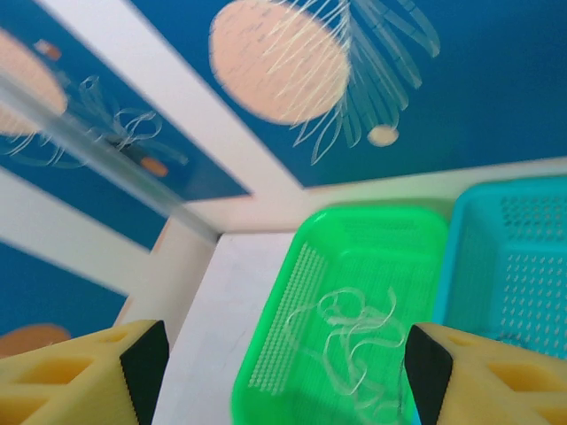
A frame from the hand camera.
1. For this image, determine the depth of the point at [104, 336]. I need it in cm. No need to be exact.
8 cm
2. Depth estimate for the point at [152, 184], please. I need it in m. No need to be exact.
0.81 m
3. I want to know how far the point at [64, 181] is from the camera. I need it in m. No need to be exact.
0.70 m
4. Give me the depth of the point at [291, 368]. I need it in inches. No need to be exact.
22 in
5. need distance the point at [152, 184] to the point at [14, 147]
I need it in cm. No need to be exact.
27 cm
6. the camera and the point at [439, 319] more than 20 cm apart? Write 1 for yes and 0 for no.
1
